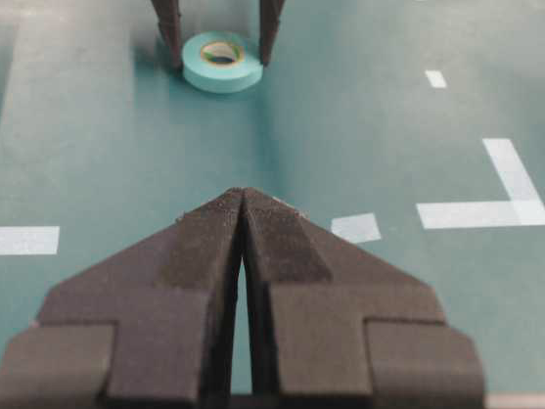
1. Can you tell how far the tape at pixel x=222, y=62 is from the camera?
around 0.415 m
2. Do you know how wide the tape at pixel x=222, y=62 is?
around 0.050 m
